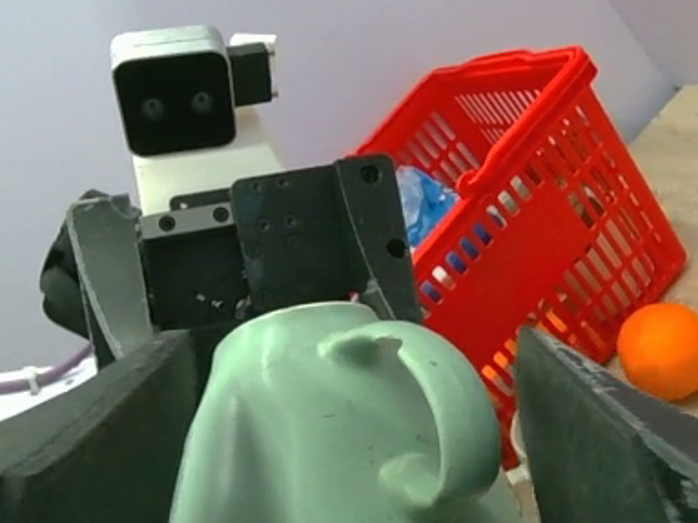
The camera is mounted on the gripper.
Input: Along the viewing direction, how far away is the mug seen at (310, 485)? (in cm) A rough figure will do.
Output: 14 cm
Input: What's the distance between the mug seen at (310, 485) and the orange seen at (667, 352)? (in cm) A rough figure will do.
Output: 47 cm
Input: Give me the depth of the orange seen at (667, 352). (in cm) A rough figure will do.
Output: 54 cm
Input: Tell me how far into the scene the point at (186, 17) sits, measured from the camera. (in cm) A rough figure will do.
Output: 77 cm
Input: For the point at (622, 19) and the point at (336, 512), which is farther from the camera?
Output: the point at (622, 19)
